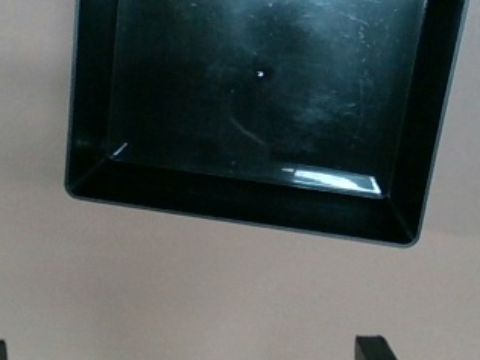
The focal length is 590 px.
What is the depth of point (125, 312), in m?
0.674
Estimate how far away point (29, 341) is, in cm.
69.5
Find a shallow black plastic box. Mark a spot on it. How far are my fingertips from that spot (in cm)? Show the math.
Where the fingertips would meet: pixel (182, 347), depth ≈ 16.4 cm
Shallow black plastic box: pixel (258, 84), depth ≈ 60.3 cm
Forward = object depth - fingertip depth = 60.3 - 16.4 = 43.9 cm
Right of the fingertips ≈ 5.0 cm
Down from the fingertips ≈ -11.0 cm
Total distance = sqrt(forward^2 + right^2 + down^2) = sqrt(43.9^2 + 5.0^2 + (-11.0)^2) = 45.5 cm
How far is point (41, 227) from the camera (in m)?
0.663
